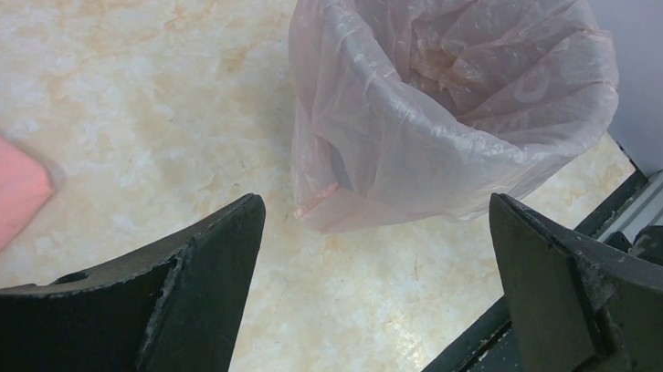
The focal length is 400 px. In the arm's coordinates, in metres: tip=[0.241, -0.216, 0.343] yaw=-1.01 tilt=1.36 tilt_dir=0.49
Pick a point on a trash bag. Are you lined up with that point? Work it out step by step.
Trash bag: at (453, 59)
Spot straight below the gripper: (277, 304)
Offset right in the picture ≈ 0.152 m
Offset up in the picture ≈ 0.254 m
Picture right, in the arm's axes = (cos(yaw), sin(yaw)) = (cos(-1.01), sin(-1.01)) = (0.532, -0.847)
Picture up, in the arm's axes = (-sin(yaw), cos(yaw)) = (0.847, 0.532)
Move = offset right × picture right + offset up × picture up = 0.152 × (0.532, -0.847) + 0.254 × (0.847, 0.532) = (0.296, 0.006) m
Target = tip + move = (0.241, -0.216) + (0.296, 0.006) = (0.537, -0.210) m
Length of the move = √(0.296² + 0.006²) = 0.296 m
Lined up (within 0.02 m)? 0.296 ≥ 0.02, so no
